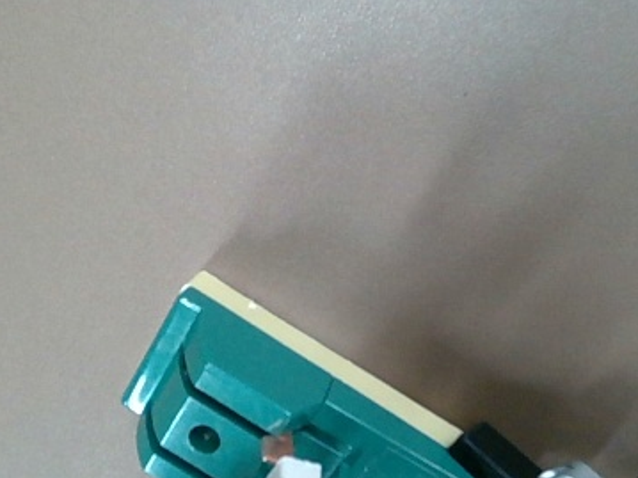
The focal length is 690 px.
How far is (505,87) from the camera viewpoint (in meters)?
0.195

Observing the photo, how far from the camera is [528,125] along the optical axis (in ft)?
0.642

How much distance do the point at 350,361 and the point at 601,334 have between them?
7.7cm

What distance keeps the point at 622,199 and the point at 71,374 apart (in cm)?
18.6

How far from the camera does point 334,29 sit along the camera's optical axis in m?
0.198

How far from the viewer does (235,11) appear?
201 millimetres

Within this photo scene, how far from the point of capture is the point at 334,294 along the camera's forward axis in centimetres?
21.5

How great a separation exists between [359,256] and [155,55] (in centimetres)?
8.6

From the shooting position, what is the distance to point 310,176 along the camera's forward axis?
0.683 feet

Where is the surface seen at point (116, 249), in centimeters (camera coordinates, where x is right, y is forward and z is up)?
(-6.6, 22.3, -0.4)

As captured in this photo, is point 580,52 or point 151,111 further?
point 151,111

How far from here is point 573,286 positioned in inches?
8.00

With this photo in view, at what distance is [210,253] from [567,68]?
0.117 m

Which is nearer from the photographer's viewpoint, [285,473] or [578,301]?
[285,473]

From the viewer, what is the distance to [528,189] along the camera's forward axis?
19.9 centimetres

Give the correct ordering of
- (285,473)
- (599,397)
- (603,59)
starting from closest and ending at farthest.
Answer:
1. (285,473)
2. (603,59)
3. (599,397)

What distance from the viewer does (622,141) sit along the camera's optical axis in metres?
0.193

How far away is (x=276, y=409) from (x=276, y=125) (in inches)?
3.28

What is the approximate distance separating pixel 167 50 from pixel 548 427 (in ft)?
0.539

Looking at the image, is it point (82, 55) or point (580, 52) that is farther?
point (82, 55)

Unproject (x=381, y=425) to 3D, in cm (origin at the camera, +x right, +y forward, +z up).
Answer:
(1.8, 19.3, -5.3)

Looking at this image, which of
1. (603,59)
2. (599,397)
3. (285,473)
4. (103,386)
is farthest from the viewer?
(103,386)

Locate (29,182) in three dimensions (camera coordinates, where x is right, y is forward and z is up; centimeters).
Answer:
(-9.4, 22.2, 1.8)
